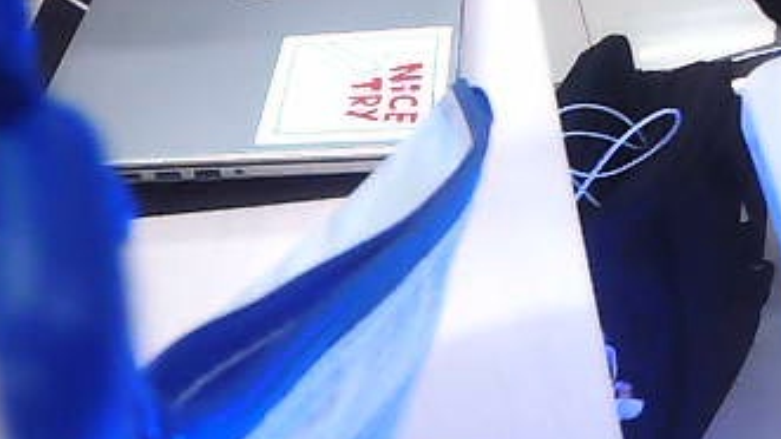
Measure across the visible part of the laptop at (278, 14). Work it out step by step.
Physical size ≈ 22.6 cm
Endpoints: (76, 31), (462, 0)
Size in the image = √((462 − 76)² + (31 − 0)²) = 387 px
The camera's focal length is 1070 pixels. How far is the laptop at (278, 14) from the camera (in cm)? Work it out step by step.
Distance from the camera = focal length × physical size / size in the image = 1070 × 22.6 / 387 = 62.5 cm
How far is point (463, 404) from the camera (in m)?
0.411
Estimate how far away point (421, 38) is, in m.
0.560
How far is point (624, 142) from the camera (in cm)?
119.2
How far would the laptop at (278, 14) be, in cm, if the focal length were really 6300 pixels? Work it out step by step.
Distance from the camera = focal length × physical size / size in the image = 6300 × 22.6 / 387 = 367.9 cm
